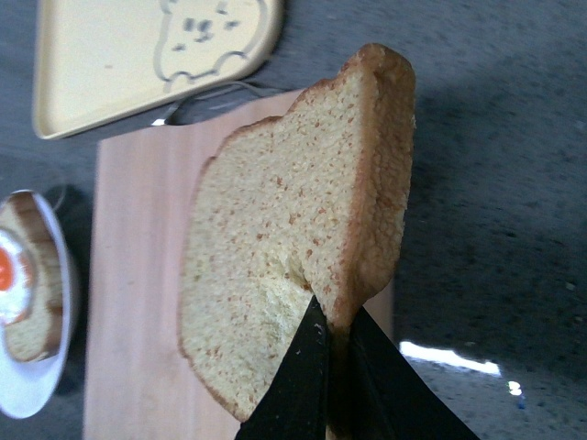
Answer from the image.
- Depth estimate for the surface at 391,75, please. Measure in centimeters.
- Somewhere near 9.3cm.
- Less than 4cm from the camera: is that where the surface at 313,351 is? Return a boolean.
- False
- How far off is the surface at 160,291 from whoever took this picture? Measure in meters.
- Estimated at 0.245m.
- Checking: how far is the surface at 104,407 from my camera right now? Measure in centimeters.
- I'd say 27.3cm.
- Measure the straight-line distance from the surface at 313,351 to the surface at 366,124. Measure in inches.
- 2.1in
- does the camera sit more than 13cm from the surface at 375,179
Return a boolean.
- False
